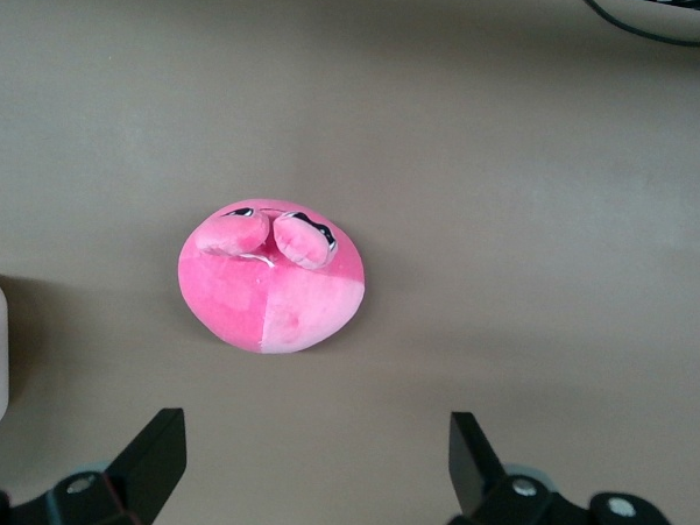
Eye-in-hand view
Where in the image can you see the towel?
No towel in this image
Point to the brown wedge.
No brown wedge in view
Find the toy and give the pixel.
(274, 290)
